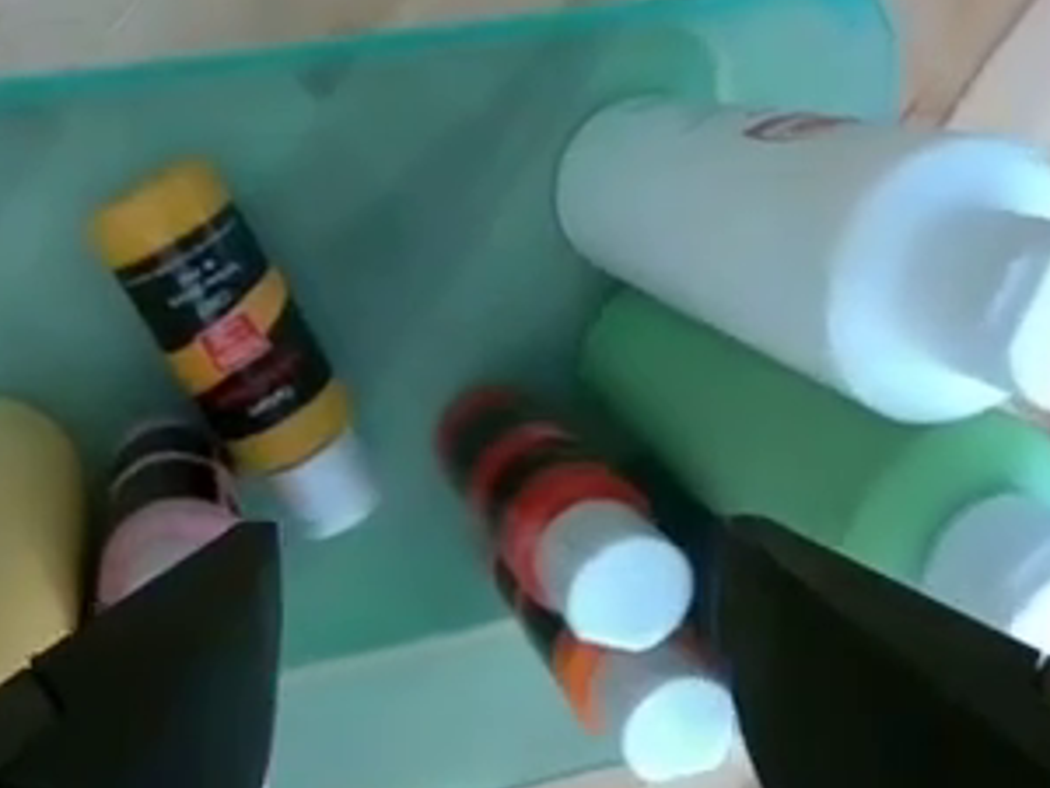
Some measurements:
- With the green bottle located at 883,478 as the goal, is the required motion of the small yellow bottle located at 236,337 to the left or to the right in the image?
- right
- Which direction, right or left, gets the white bottle located at 841,253 over to the small yellow bottle located at 236,337?
- left
- Tell me if the green bottle located at 883,478 is up or down from the white bottle located at 841,253 in this photo.
- down
